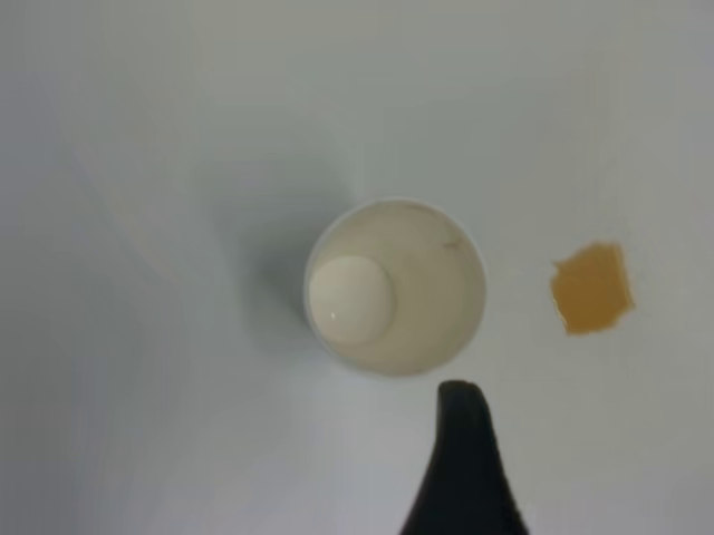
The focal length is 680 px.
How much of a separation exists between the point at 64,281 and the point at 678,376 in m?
0.415

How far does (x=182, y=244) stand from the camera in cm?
42.4

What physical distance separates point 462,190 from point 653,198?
146mm

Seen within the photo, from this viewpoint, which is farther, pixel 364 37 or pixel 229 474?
pixel 364 37

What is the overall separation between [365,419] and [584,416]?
15.4cm

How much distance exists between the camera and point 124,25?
42.9cm

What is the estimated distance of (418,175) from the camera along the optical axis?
1.515 ft

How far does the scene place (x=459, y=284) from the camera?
16.10 inches

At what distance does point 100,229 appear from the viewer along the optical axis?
1.359 feet

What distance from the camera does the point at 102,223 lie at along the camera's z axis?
415mm

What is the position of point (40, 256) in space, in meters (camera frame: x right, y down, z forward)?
(-0.190, -0.011, 0.405)

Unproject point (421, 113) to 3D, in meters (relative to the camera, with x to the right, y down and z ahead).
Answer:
(0.039, -0.111, 0.467)

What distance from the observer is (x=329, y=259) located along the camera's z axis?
44.2cm

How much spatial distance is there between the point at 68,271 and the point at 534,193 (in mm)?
308

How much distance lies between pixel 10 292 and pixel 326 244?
0.611 ft

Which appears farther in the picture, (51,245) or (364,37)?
(364,37)

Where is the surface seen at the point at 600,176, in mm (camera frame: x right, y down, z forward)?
(169, -71, 493)

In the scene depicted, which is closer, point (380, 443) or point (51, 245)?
point (51, 245)

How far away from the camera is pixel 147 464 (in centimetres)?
40.9

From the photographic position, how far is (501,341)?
46.4 cm

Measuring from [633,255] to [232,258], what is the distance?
28.2 centimetres
